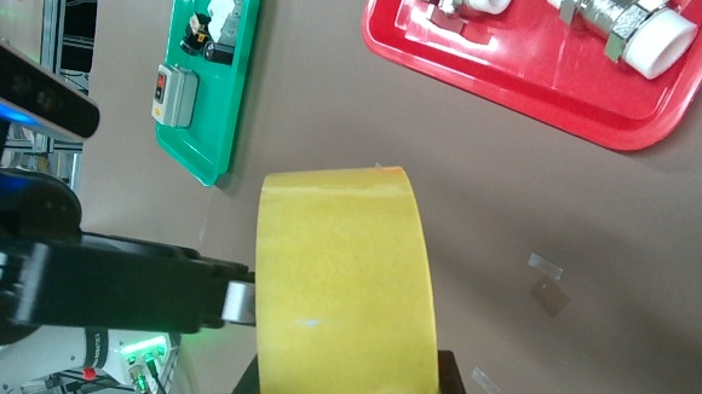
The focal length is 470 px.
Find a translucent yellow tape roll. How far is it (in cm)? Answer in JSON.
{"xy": [347, 360], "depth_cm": 12.1}
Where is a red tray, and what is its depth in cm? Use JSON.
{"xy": [517, 58], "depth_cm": 41.1}
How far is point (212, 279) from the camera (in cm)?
21.8
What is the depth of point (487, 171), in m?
0.436
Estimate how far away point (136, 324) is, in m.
0.204
